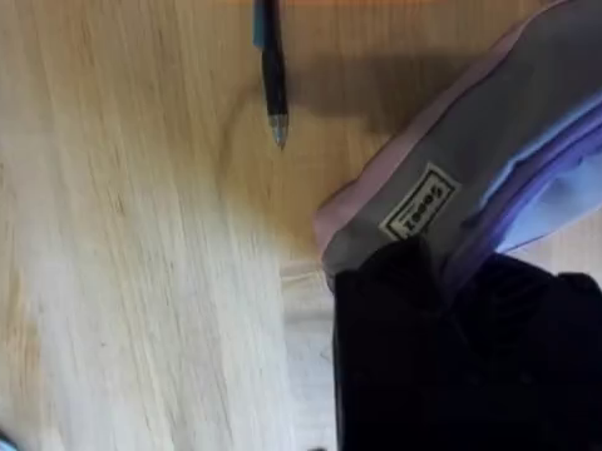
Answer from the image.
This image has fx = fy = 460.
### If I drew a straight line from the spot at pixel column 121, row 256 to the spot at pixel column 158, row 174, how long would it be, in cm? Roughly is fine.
about 6 cm

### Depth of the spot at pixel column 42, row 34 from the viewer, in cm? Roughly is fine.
about 29 cm

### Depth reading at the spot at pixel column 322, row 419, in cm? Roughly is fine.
about 30 cm

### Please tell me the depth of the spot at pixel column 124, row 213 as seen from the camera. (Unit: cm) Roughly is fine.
about 30 cm

